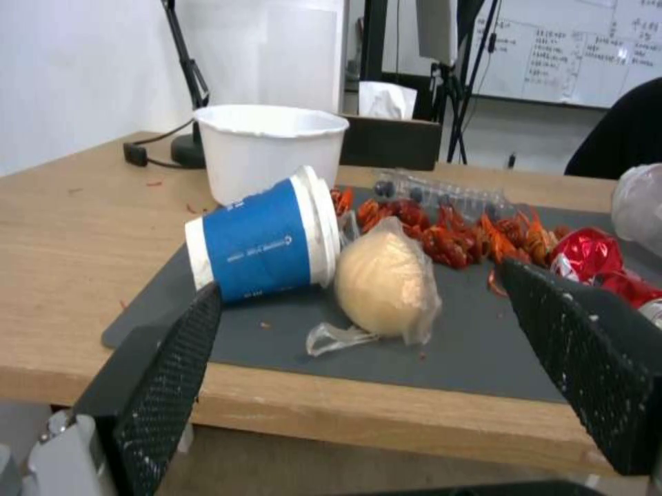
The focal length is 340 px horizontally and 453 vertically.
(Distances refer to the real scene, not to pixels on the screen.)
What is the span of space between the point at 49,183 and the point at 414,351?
1.880 feet

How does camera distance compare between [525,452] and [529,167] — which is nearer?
[525,452]

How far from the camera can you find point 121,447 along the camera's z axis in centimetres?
6.5

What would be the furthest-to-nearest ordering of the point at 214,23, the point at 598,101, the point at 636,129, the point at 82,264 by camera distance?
1. the point at 598,101
2. the point at 636,129
3. the point at 214,23
4. the point at 82,264

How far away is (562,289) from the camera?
8.9 cm

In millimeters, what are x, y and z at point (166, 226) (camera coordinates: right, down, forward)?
(-208, -23, 429)

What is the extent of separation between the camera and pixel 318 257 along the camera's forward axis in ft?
0.951

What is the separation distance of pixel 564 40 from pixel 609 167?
1060mm

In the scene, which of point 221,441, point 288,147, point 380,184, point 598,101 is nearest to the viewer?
point 288,147

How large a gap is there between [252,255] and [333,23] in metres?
0.557

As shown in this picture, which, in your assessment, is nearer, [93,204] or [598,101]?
[93,204]

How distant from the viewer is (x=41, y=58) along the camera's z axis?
807 millimetres

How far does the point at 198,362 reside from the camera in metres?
0.098

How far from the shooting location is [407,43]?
8.006 feet

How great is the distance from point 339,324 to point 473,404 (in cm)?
11.2

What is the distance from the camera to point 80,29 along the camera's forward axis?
780 mm

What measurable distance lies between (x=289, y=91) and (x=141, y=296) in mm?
546

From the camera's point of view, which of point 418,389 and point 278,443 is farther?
point 278,443

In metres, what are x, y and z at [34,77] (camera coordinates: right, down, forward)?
(-0.724, -0.320, 0.821)

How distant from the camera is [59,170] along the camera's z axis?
1.847ft

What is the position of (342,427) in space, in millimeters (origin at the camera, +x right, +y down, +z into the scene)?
(9, 89, 224)

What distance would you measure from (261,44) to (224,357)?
663mm

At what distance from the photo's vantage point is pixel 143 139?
782mm
